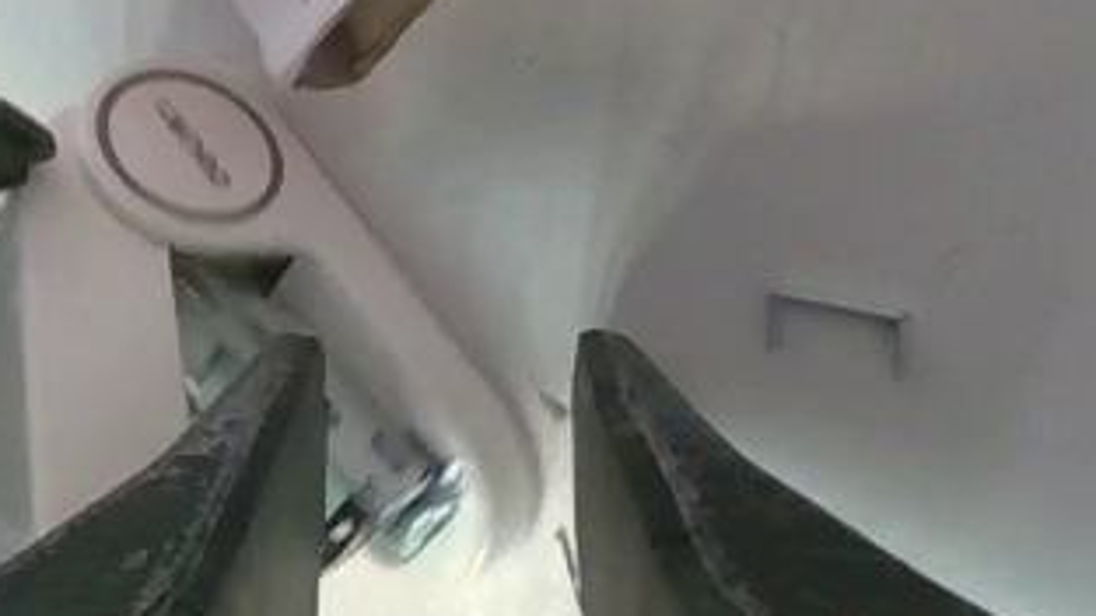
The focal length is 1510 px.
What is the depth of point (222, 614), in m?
0.082
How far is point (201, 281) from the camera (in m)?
0.159
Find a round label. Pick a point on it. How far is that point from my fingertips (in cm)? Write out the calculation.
Where the fingertips would meet: pixel (449, 360), depth ≈ 14.9 cm
Round label: pixel (180, 134), depth ≈ 16.1 cm
Ahead = object depth - fingertip depth = 16.1 - 14.9 = 1.2 cm
Right of the fingertips ≈ -2.9 cm
Down from the fingertips ≈ -2.3 cm
Straight-line distance = √(ahead² + right² + down²) = √(1.2² + (-2.9)² + (-2.3)²) = 3.9 cm
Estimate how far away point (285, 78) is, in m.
0.147
